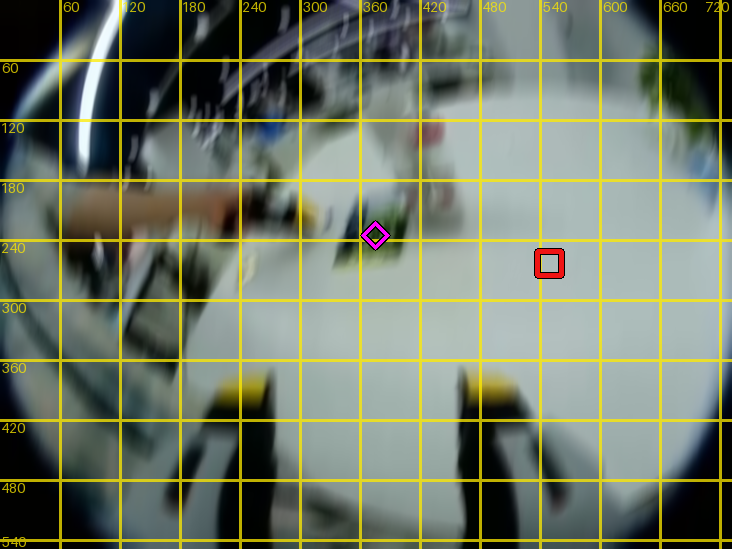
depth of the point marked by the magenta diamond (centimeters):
37.4
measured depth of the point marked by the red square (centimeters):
22.5
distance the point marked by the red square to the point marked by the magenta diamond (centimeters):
25.7
